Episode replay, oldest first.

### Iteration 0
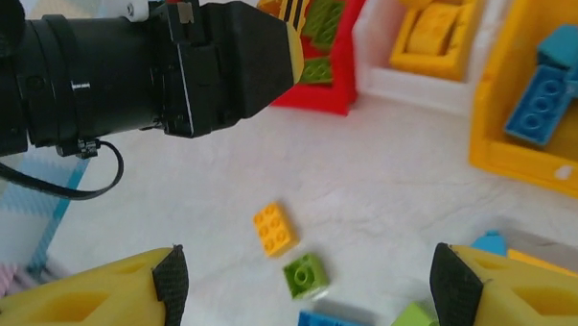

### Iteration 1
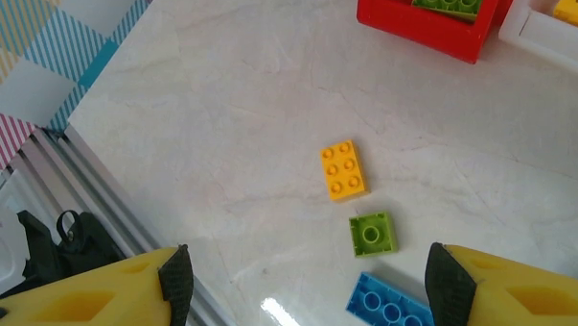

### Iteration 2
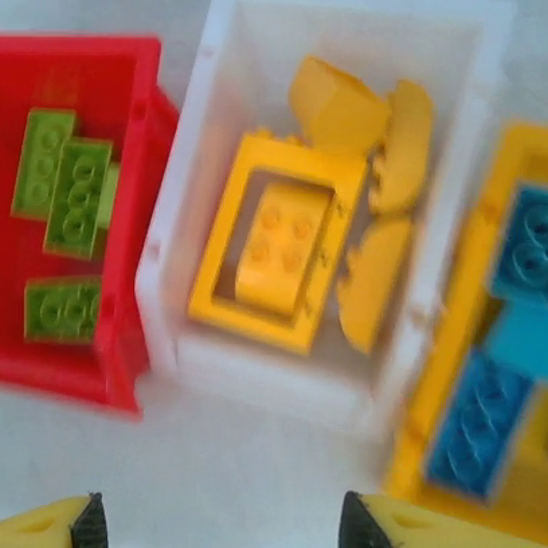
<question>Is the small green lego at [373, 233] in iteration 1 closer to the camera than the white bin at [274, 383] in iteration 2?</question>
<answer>no</answer>

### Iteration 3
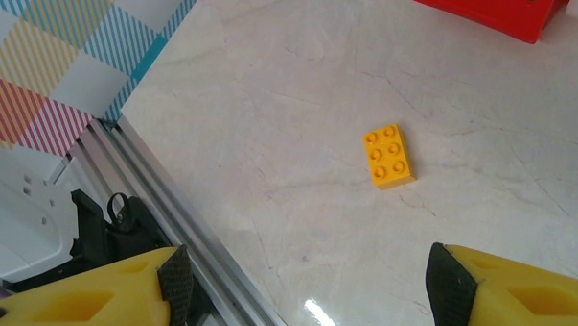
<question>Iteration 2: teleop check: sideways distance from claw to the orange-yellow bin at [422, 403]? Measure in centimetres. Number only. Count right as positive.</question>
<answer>7.7</answer>
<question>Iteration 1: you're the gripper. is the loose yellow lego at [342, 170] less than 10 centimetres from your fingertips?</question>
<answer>no</answer>

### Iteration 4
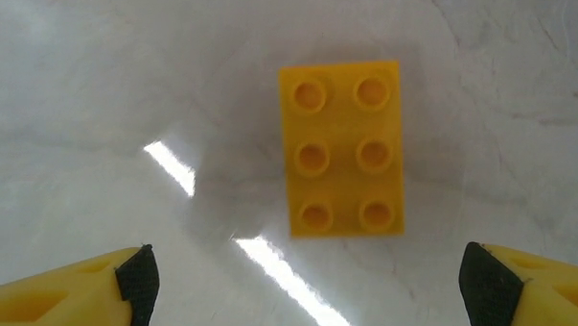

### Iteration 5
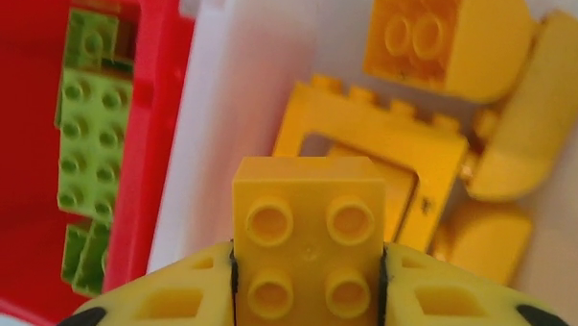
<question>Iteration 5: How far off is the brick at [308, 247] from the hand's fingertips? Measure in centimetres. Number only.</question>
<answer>1.7</answer>
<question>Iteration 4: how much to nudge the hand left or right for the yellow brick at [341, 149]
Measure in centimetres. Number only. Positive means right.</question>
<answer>0.9</answer>
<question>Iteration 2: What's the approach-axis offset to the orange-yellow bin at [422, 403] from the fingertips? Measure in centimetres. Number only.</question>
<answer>9.8</answer>
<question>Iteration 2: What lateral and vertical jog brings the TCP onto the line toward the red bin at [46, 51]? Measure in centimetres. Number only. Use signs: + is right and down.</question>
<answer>-8.2, -7.9</answer>
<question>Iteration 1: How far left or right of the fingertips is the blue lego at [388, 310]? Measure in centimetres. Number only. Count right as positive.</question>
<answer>6.2</answer>
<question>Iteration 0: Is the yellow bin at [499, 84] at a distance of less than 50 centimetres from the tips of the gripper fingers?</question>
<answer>yes</answer>
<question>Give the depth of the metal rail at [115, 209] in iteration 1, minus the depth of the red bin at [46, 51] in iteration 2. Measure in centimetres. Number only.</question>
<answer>20.9</answer>
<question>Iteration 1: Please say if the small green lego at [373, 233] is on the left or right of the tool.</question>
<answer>right</answer>
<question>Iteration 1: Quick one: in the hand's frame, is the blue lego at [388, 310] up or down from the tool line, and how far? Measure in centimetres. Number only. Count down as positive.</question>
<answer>17.4</answer>
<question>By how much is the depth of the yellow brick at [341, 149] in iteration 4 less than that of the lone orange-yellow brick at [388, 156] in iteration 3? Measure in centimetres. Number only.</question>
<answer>21.2</answer>
